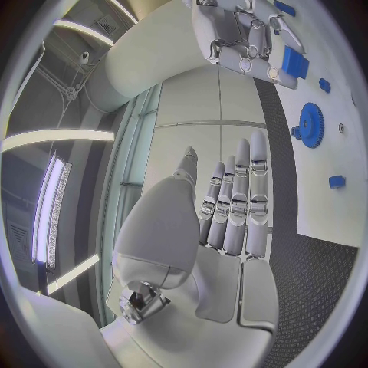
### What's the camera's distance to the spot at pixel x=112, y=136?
around 1.37 metres

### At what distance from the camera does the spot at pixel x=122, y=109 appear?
around 1.50 metres

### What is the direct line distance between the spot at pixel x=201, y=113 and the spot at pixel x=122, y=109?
around 1.46 metres

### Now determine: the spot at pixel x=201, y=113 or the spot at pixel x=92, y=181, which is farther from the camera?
the spot at pixel x=92, y=181

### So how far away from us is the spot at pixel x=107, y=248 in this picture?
around 1.40 metres

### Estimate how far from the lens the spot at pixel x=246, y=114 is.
around 0.92 metres

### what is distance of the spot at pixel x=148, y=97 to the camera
around 1.88 metres

